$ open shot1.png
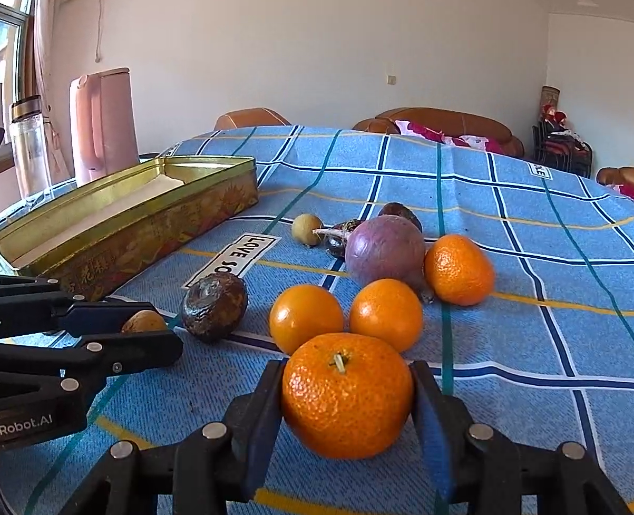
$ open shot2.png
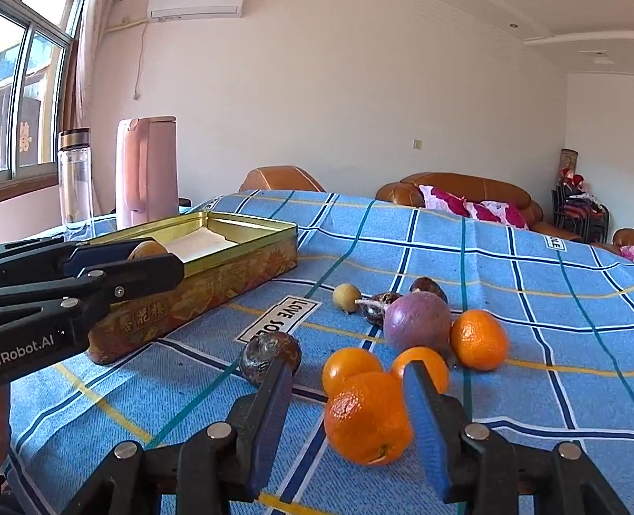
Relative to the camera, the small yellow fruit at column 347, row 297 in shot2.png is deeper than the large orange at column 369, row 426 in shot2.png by 7.0 inches.
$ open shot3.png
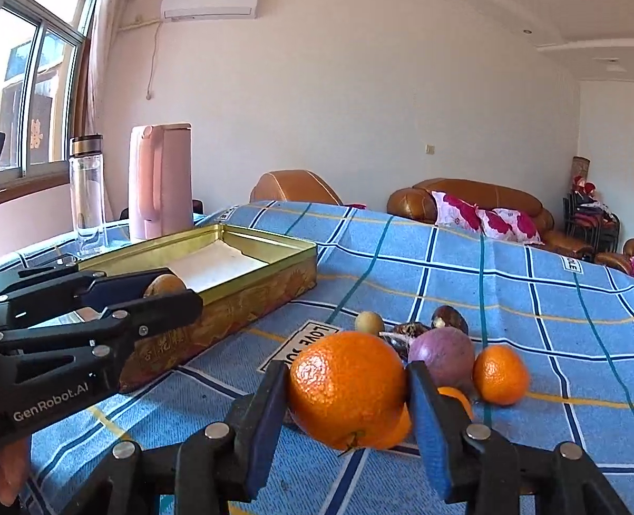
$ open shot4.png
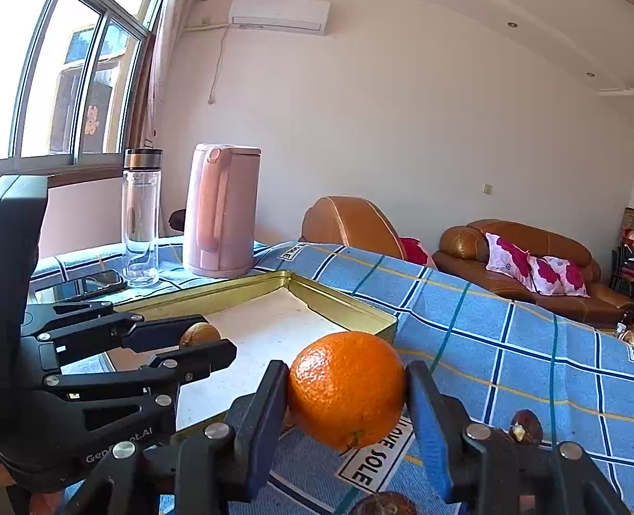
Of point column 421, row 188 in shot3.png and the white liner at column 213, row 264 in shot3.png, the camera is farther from point column 421, row 188 in shot3.png.
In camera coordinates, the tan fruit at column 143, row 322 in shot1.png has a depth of 5.6 inches.
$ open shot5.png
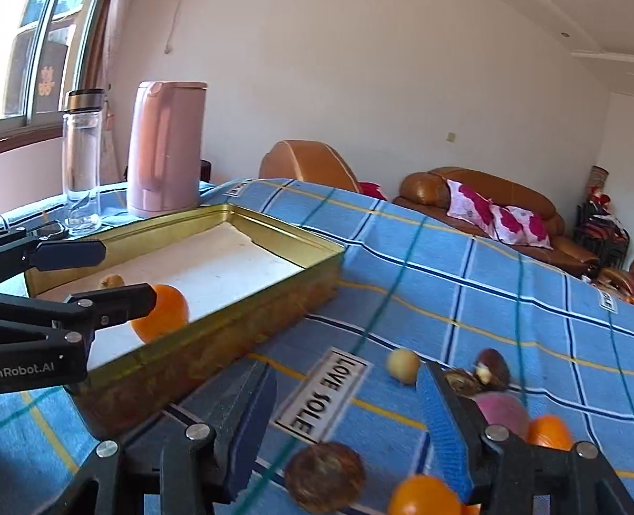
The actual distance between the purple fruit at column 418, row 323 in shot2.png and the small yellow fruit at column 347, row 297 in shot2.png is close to 3.7 inches.
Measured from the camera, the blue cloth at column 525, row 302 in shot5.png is 13.5 inches away.
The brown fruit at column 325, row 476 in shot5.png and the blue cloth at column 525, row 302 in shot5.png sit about 13.3 inches from each other.
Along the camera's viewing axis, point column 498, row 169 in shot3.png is 119.9 inches out.
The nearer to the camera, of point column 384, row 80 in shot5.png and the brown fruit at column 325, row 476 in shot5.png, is the brown fruit at column 325, row 476 in shot5.png.
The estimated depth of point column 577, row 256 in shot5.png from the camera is 96.9 inches.
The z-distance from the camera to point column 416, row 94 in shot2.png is 107.0 inches.
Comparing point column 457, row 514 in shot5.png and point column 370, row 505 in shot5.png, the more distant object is point column 370, row 505 in shot5.png.
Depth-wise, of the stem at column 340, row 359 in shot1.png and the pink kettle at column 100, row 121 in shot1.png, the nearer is the stem.
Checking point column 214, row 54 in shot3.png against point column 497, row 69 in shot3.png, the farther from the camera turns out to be point column 497, row 69 in shot3.png.
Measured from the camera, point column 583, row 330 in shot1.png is 6.2 inches away.
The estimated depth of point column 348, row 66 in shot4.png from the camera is 91.9 inches.
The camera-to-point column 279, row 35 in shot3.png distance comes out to 88.0 inches.
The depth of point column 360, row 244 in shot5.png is 16.8 inches.
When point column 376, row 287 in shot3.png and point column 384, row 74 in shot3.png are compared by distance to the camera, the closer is point column 376, row 287 in shot3.png.
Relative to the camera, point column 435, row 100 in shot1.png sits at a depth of 111.9 inches.
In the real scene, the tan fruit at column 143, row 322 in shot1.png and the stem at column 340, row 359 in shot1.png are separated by 4.2 inches, point to point.
